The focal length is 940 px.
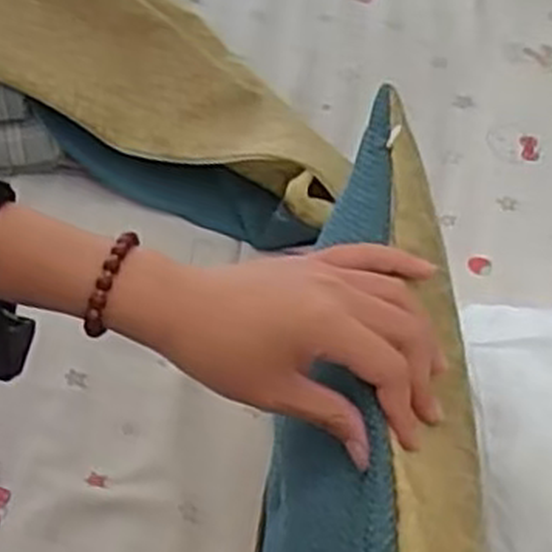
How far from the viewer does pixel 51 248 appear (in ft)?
1.378

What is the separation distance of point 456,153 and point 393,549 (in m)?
0.604

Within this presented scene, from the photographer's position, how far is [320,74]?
3.177ft

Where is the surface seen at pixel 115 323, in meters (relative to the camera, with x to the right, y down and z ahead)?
(-0.075, 0.022, 0.432)

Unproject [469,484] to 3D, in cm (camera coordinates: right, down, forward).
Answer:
(9.0, 9.8, 45.1)

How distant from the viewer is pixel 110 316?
429mm

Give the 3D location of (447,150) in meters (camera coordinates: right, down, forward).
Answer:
(0.167, -0.122, 0.935)

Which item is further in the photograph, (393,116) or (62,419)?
(62,419)

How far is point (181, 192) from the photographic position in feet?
2.693

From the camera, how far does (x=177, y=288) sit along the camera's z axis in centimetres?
43.0

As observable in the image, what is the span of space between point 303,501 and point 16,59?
0.476 m

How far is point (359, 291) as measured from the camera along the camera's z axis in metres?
0.442

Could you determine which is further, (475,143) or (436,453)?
(475,143)

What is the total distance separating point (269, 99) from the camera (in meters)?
0.857

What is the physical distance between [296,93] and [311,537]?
59.7 cm

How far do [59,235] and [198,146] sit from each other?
1.305ft

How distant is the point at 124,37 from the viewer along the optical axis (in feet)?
2.701

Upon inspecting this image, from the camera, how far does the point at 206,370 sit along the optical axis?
0.432 metres

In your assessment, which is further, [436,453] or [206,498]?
[206,498]

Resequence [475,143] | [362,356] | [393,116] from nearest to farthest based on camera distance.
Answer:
[362,356] → [393,116] → [475,143]

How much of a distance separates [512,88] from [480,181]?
0.134 meters

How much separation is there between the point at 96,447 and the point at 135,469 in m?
0.033

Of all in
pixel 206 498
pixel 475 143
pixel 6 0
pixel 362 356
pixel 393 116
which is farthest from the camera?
pixel 475 143
